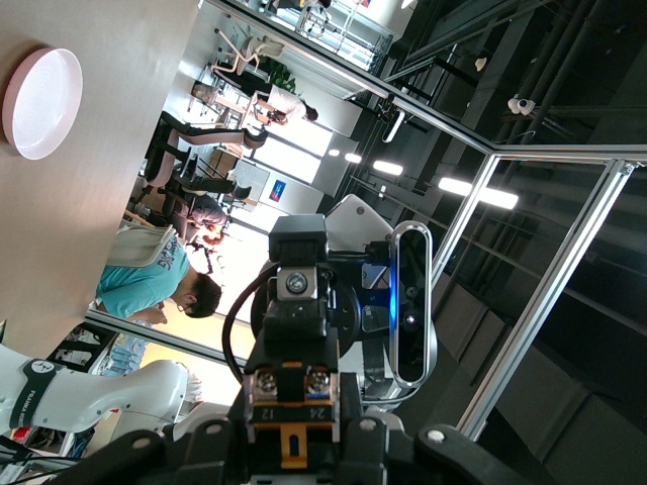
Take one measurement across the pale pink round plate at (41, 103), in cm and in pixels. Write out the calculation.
Physical size ~ 17.0 cm
Edge pixels: (23, 156), (59, 49)
Size in pixels = sqrt((59 - 23)**2 + (156 - 49)**2) = 113 px
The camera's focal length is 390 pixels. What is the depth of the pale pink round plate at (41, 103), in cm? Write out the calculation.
Distance = focal length * physical size / size in pixels = 390 * 17.0 / 113 = 58.7 cm
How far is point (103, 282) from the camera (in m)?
1.63
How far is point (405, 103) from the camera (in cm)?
128.1
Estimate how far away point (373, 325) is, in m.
0.27
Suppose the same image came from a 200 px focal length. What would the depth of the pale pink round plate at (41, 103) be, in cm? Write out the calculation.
Distance = focal length * physical size / size in pixels = 200 * 17.0 / 113 = 30.1 cm
